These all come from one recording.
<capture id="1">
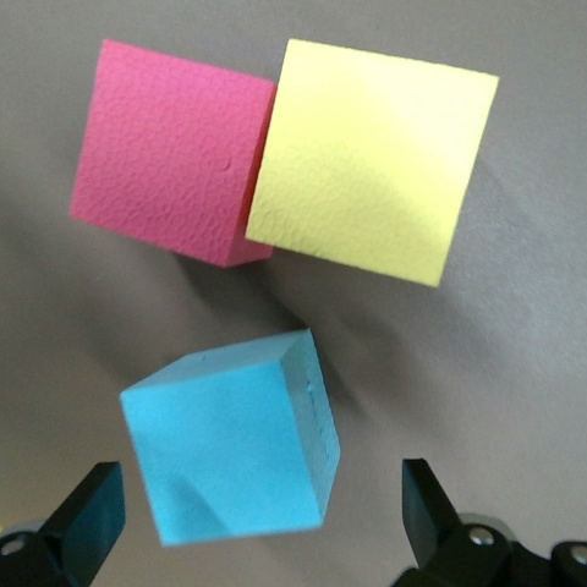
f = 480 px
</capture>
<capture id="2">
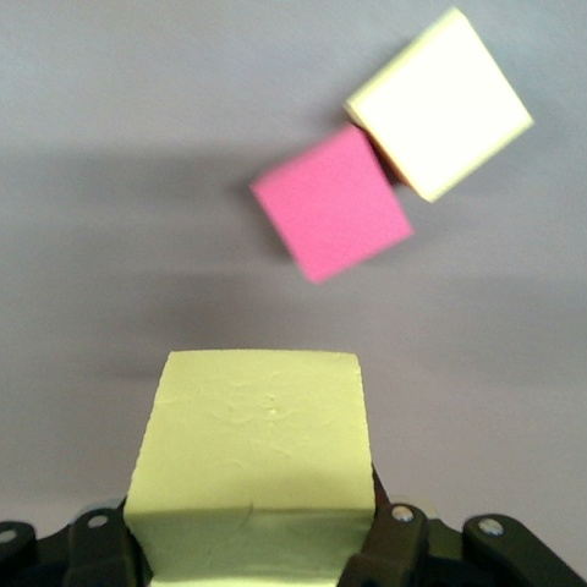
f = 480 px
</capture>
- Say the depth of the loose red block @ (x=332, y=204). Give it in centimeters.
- 23.9 centimetres
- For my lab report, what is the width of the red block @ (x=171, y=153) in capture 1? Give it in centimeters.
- 5.9 centimetres
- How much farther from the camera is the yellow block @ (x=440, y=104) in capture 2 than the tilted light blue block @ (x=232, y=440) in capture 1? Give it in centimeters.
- 6.4 centimetres
